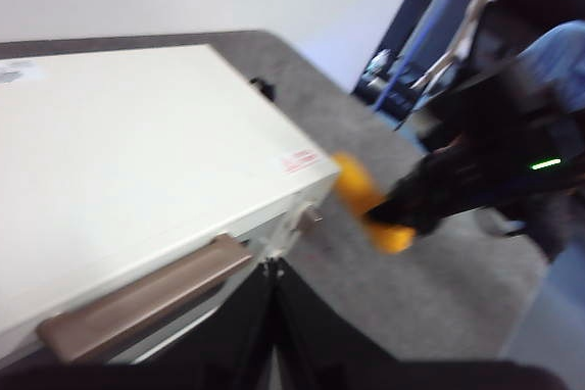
how far till the fingertips are even with the handle at (x=143, y=297)
(in centimeters) Answer in JSON.
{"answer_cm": 11.9}
Estimate the sideways and vertical offset of the handle at (x=143, y=297) from the gripper's line of sight. (in centimeters) Answer in JSON. Use signs: + is right and up.
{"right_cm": -7.5, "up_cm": -8.4}
